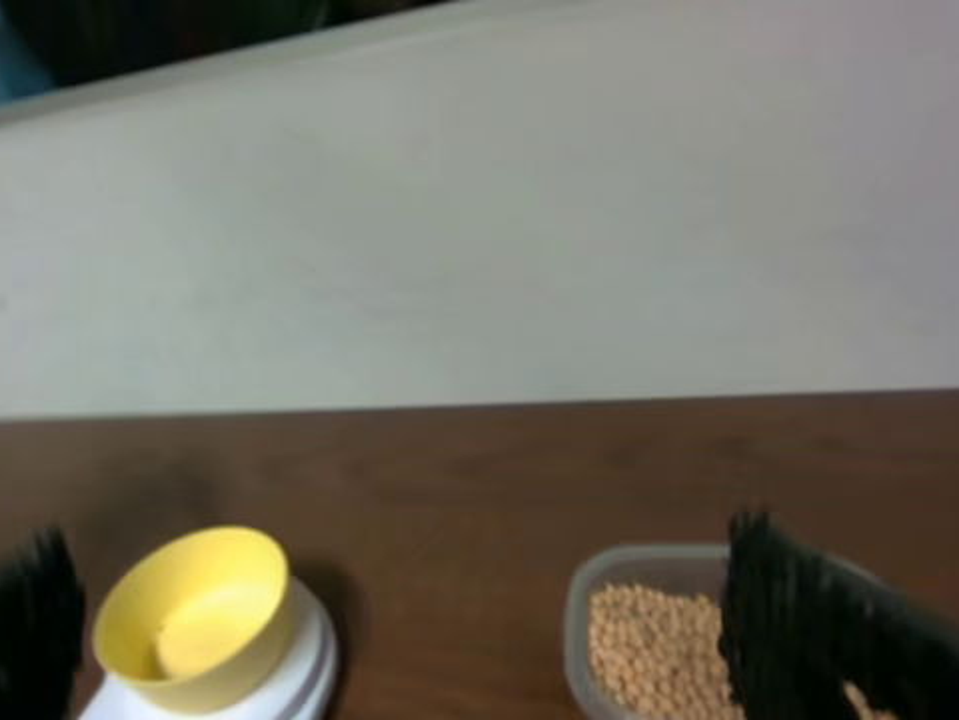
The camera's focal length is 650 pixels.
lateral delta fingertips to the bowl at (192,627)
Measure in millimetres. left by 129
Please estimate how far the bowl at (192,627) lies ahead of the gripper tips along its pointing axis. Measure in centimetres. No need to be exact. 24
